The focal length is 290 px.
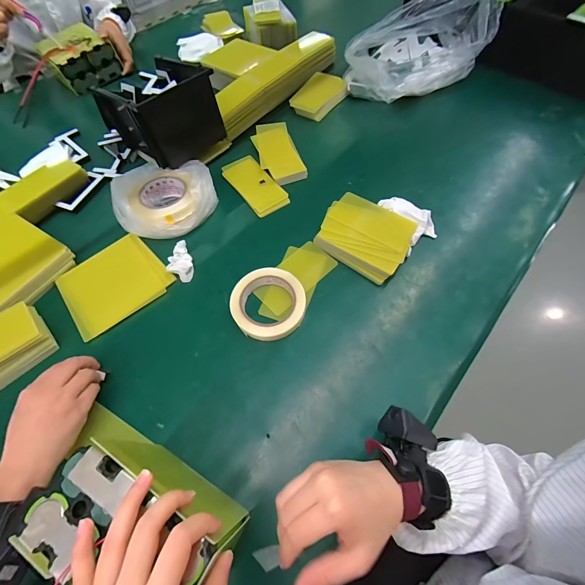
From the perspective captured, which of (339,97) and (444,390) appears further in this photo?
(339,97)

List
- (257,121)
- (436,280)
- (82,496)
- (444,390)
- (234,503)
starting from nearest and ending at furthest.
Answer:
(82,496)
(234,503)
(444,390)
(436,280)
(257,121)

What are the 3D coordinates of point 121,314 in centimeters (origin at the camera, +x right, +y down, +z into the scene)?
(-26.8, 3.5, 45.8)

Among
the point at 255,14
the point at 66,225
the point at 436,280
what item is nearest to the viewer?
the point at 436,280

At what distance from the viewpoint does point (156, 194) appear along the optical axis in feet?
1.834

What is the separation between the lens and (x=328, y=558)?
0.225 m

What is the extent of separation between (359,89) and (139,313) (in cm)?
66.5

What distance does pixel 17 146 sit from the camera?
2.567ft

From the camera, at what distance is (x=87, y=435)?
13.61 inches

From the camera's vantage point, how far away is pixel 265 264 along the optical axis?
0.496 metres

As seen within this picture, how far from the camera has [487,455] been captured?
0.986ft

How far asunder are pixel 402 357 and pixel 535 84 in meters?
0.771

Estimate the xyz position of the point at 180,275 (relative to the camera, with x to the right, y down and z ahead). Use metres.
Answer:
(-0.183, -0.028, 0.481)

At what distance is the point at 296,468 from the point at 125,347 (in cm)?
29.7

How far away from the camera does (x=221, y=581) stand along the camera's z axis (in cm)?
21.4

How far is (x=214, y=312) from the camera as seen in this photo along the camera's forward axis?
453 mm

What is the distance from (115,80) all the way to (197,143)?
1.396 feet

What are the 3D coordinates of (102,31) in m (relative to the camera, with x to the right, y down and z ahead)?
(-0.460, -0.634, 0.712)

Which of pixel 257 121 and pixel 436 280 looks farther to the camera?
pixel 257 121

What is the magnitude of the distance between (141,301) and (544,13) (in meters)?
1.045

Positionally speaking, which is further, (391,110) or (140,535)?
(391,110)

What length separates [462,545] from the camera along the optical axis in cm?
26.4

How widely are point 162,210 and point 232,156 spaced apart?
0.681 feet
